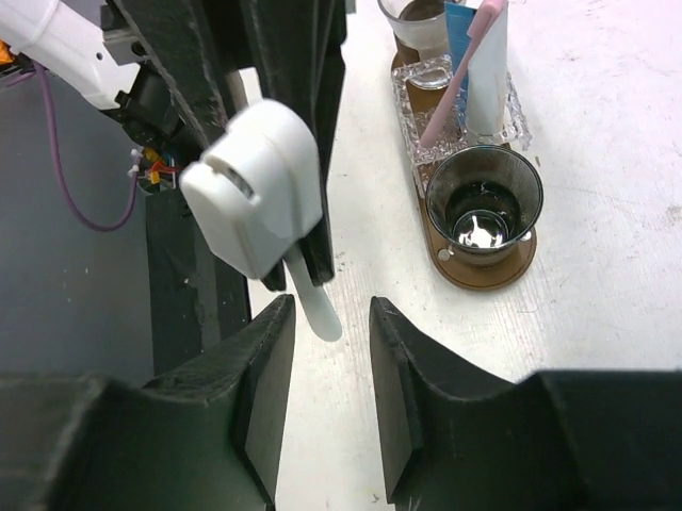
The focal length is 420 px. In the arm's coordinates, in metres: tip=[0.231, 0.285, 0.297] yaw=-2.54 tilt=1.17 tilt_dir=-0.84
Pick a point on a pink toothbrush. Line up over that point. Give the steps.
Pink toothbrush: pixel (488, 16)
Where the gripper would land: (330, 306)
Gap right in the image ≈ 0.076 m
Gap up in the image ≈ 0.203 m
Image right, in the arm's axes = (cos(yaw), sin(yaw)) = (cos(-2.54), sin(-2.54)) = (-0.824, -0.566)
Image up, in the arm's axes = (-sin(yaw), cos(yaw)) = (0.566, -0.824)
Move = gap right × image right + gap up × image up = 0.076 × (-0.824, -0.566) + 0.203 × (0.566, -0.824) = (0.052, -0.210) m
Goal = tip + move = (0.231, 0.285) + (0.052, -0.210) = (0.283, 0.075) m
Distance to move = √(0.052² + (-0.210)²) = 0.216 m
Already lined up (within 0.02 m)? 0.216 ≥ 0.02, so no
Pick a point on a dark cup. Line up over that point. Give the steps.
Dark cup: pixel (484, 192)
Where the gripper would land: (330, 306)
Gap right in the image ≈ 0.071 m
Gap up in the image ≈ 0.125 m
Image right, in the arm's axes = (cos(yaw), sin(yaw)) = (cos(-2.54), sin(-2.54)) = (-0.824, -0.566)
Image up, in the arm's axes = (-sin(yaw), cos(yaw)) = (0.566, -0.824)
Move = gap right × image right + gap up × image up = 0.071 × (-0.824, -0.566) + 0.125 × (0.566, -0.824) = (0.012, -0.143) m
Goal = tip + move = (0.231, 0.285) + (0.012, -0.143) = (0.243, 0.142) m
Distance to move = √(0.012² + (-0.143)²) = 0.144 m
Already lined up (within 0.02 m)? 0.144 ≥ 0.02, so no
